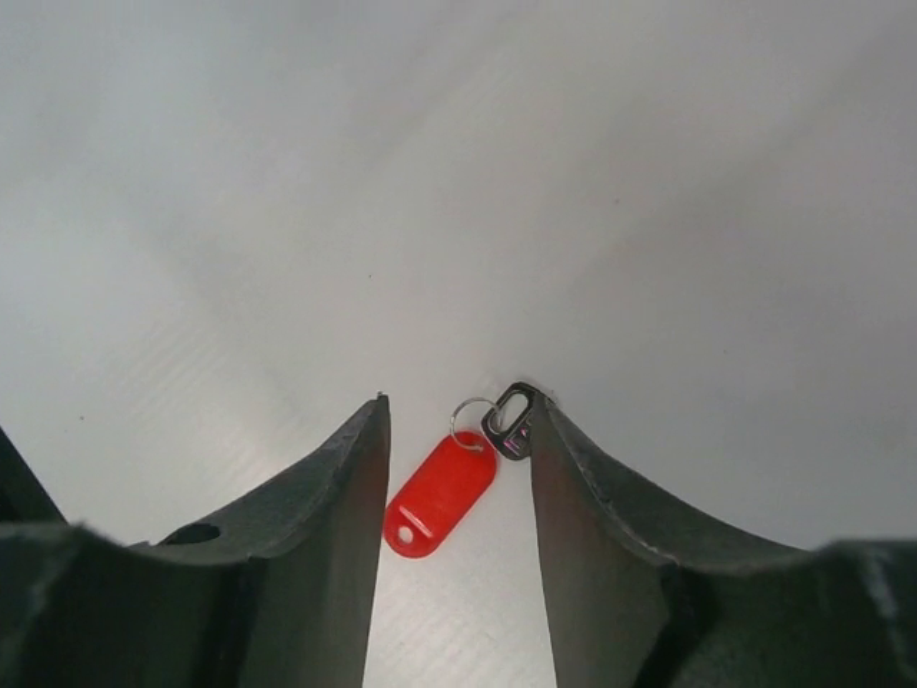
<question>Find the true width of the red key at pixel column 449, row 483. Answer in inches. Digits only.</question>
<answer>0.8</answer>
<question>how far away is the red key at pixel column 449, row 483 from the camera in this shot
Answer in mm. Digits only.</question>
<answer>207</answer>
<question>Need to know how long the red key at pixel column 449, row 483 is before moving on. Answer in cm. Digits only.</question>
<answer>4.8</answer>
